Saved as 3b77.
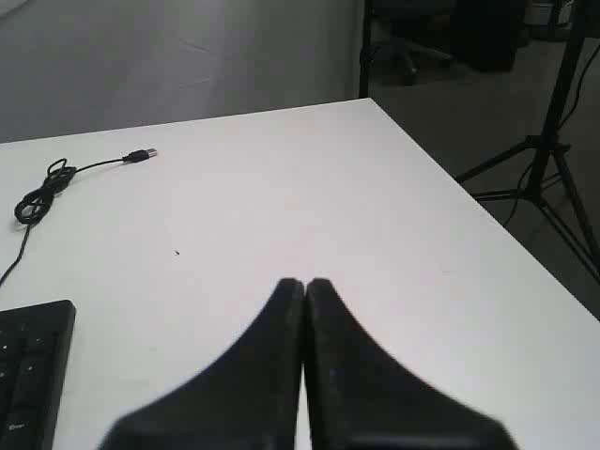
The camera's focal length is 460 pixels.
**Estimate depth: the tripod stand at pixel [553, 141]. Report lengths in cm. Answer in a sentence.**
It's roughly 120.2 centimeters from the lens.

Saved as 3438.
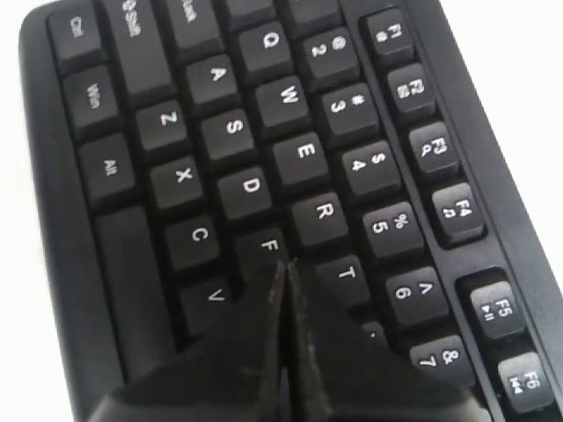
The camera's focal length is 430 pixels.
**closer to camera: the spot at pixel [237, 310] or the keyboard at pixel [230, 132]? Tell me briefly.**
Closer: the spot at pixel [237, 310]

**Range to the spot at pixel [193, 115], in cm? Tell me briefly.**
Close to 13.6 centimeters.

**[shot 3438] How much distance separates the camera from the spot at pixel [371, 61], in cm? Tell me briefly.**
Maybe 13.4 centimeters.

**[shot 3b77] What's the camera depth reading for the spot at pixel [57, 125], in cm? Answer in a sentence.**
Its depth is about 93.5 centimeters.

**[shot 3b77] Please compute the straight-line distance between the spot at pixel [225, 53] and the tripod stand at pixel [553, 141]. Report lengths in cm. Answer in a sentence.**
I'd say 85.8 centimeters.

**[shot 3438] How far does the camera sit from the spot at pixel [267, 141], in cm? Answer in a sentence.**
The spot at pixel [267, 141] sits about 13.3 centimeters away.

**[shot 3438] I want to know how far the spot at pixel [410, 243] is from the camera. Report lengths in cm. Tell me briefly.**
Approximately 12.3 centimeters.

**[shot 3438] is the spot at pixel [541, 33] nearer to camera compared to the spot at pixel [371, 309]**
No.

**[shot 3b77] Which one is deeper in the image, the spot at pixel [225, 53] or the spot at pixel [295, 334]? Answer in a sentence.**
That's the spot at pixel [225, 53].

